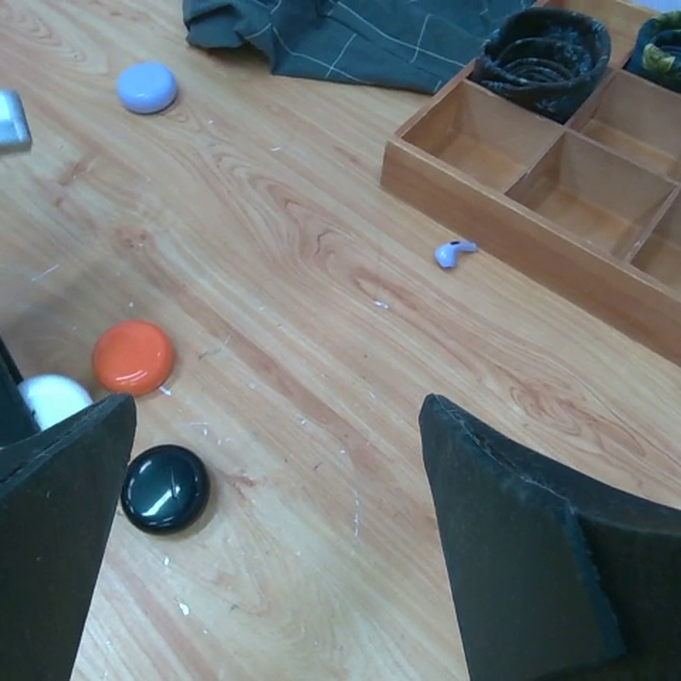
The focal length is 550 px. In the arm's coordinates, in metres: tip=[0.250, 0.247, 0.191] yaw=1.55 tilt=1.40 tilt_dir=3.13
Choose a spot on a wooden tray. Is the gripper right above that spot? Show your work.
Wooden tray: pixel (582, 202)
Spot straight below the gripper: (288, 536)
Offset right in the image ≈ 0.215 m
Offset up in the image ≈ 0.236 m
Image right, in the arm's axes = (cos(yaw), sin(yaw)) = (cos(1.55), sin(1.55)) = (0.021, 1.000)
Image up, in the arm's axes = (-sin(yaw), cos(yaw)) = (-1.000, 0.021)
Move = offset right × image right + offset up × image up = 0.215 × (0.021, 1.000) + 0.236 × (-1.000, 0.021) = (-0.231, 0.220) m
Goal = tip + move = (0.250, 0.247) + (-0.231, 0.220) = (0.019, 0.467) m
Distance to move = √((-0.231)² + 0.220²) = 0.319 m
Lined up (within 0.02 m)? 0.319 ≥ 0.02, so no
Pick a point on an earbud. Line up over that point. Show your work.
Earbud: pixel (447, 254)
Spot straight below the gripper: (288, 536)
Offset right in the image ≈ 0.106 m
Offset up in the image ≈ 0.182 m
Image right, in the arm's axes = (cos(yaw), sin(yaw)) = (cos(1.55), sin(1.55)) = (0.021, 1.000)
Image up, in the arm's axes = (-sin(yaw), cos(yaw)) = (-1.000, 0.021)
Move = offset right × image right + offset up × image up = 0.106 × (0.021, 1.000) + 0.182 × (-1.000, 0.021) = (-0.180, 0.110) m
Goal = tip + move = (0.250, 0.247) + (-0.180, 0.110) = (0.070, 0.357) m
Distance to move = √((-0.180)² + 0.110²) = 0.211 m
Lined up already (within 0.02 m)? 0.211 ≥ 0.02, so no
